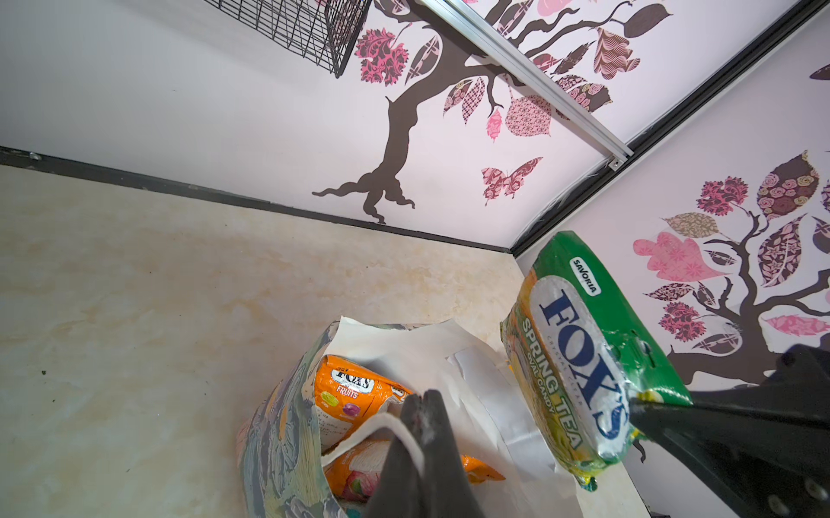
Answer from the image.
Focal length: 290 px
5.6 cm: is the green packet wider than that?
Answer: yep
